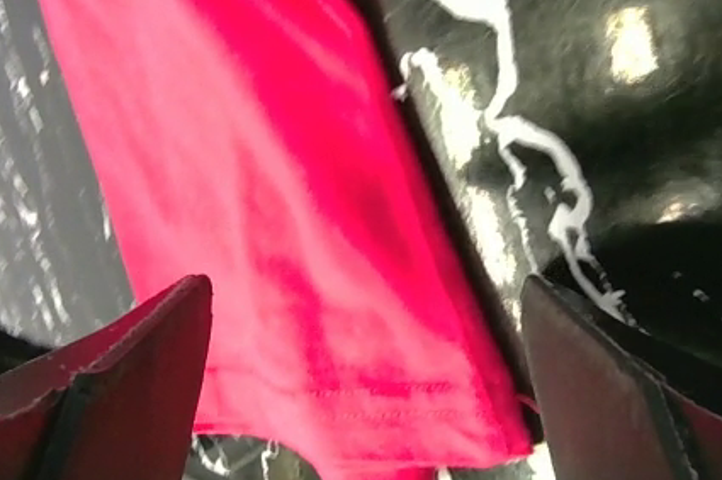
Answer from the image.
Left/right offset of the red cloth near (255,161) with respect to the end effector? About 3.1 cm left, I think.
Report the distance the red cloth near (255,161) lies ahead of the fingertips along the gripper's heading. 4.6 cm more.
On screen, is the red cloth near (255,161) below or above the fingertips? In the image, the red cloth near (255,161) is above the fingertips.
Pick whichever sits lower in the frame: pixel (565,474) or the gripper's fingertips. Pixel (565,474) is lower in the frame.
